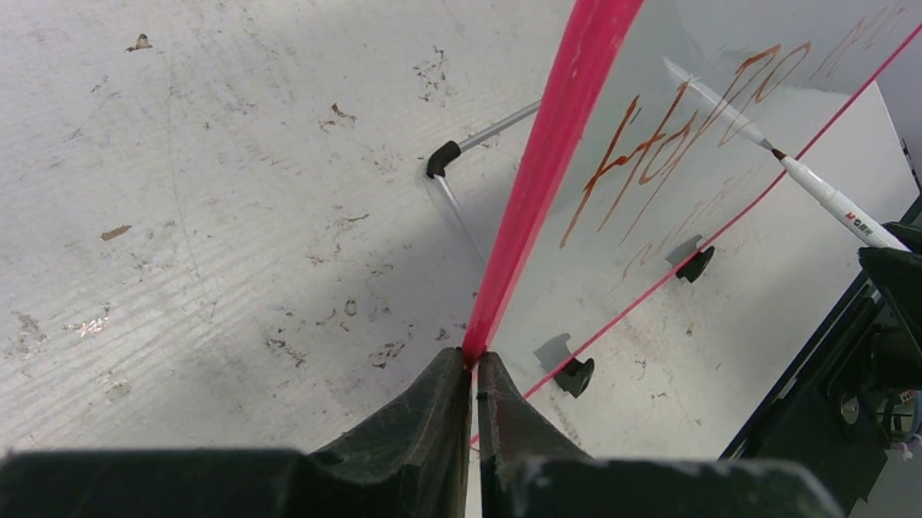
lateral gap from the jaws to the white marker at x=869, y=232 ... 189 mm right
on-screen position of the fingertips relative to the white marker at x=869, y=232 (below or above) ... below
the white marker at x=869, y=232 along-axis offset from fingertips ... 108 mm
